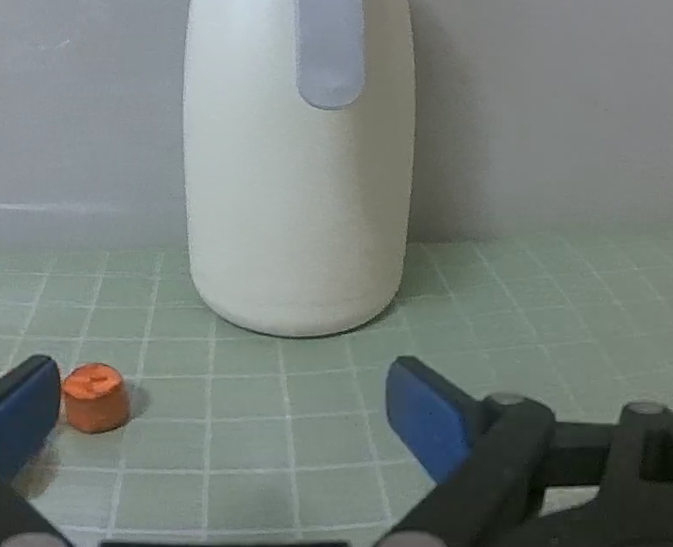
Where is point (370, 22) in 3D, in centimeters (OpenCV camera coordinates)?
(1.9, -11.5, 28.2)

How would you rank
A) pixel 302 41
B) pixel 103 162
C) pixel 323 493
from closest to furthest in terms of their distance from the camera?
pixel 302 41 → pixel 323 493 → pixel 103 162

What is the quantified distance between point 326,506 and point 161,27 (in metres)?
0.308

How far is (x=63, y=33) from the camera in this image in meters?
0.378

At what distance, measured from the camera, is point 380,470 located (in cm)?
27.0

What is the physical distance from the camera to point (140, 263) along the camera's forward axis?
1.359 feet

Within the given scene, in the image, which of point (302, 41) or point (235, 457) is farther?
point (235, 457)

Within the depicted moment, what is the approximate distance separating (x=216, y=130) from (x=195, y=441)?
0.150 m

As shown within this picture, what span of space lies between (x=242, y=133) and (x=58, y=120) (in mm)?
182

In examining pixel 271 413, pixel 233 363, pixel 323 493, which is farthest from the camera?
pixel 233 363

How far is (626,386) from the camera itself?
32.1 cm

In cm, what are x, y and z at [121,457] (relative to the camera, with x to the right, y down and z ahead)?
(-9.1, 8.2, 26.2)

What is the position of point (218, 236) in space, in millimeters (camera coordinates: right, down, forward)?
(-62, -19, 335)

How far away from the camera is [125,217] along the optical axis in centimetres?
44.1

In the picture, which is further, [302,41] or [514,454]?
[302,41]

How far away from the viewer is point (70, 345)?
1.084ft

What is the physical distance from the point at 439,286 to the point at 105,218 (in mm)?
237

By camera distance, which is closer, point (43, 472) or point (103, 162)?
point (43, 472)

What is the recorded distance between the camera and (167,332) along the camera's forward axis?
0.350 m

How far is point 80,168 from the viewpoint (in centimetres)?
42.2

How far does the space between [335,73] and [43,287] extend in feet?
0.813

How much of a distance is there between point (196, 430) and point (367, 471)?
0.079 m

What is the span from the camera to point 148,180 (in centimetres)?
43.2
